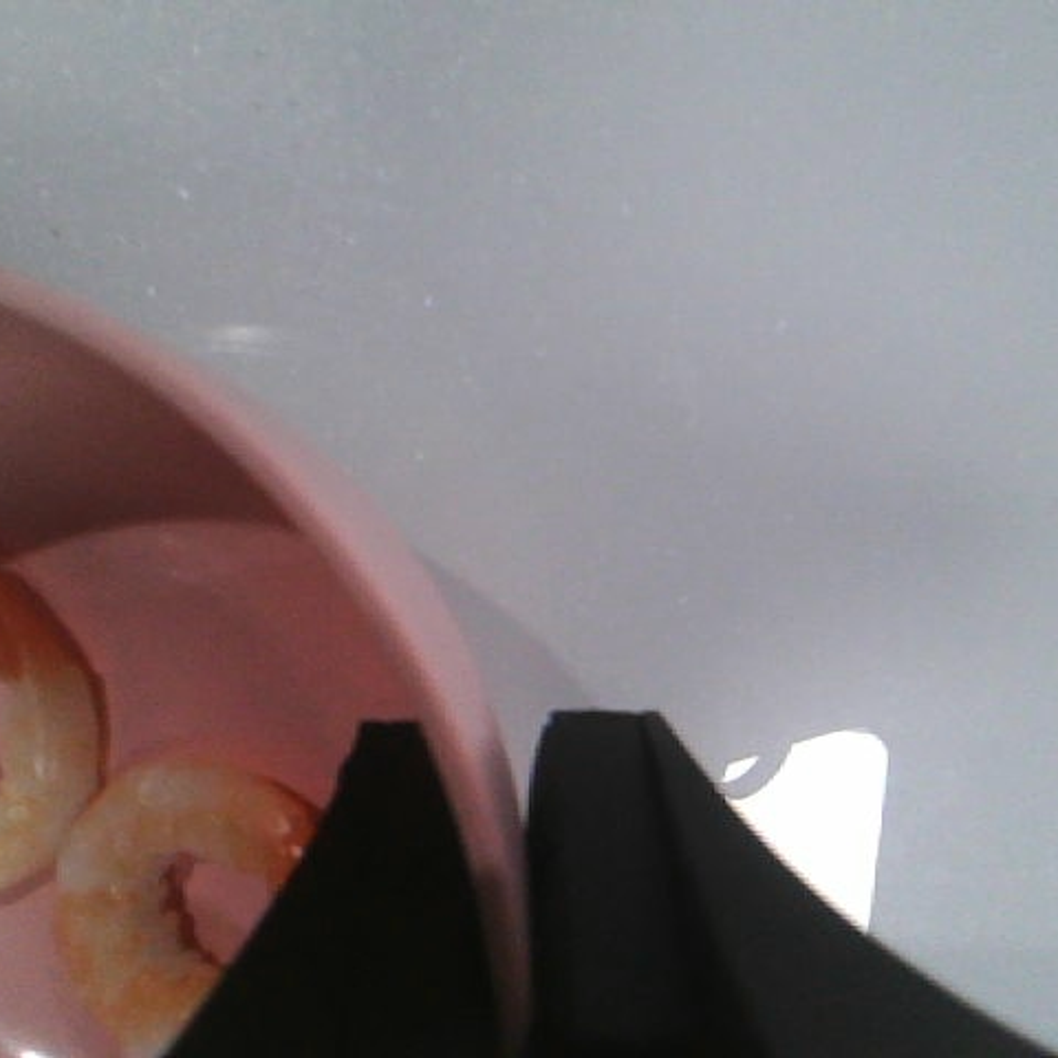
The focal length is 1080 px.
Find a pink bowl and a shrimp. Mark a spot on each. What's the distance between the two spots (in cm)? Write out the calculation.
Pink bowl: at (252, 611), depth ≈ 15.0 cm
Shrimp: at (144, 979), depth ≈ 14.7 cm
Gap across the image ≈ 5.1 cm
Depth gap = 15.0 − 14.7 = 0.3 cm
Straight-line distance = √(gap across the image² + depth gap²) = √(5.1² + 0.3²) = 5.1 cm
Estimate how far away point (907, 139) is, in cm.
14.8
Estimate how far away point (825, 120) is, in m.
0.15
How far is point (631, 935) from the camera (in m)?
0.08
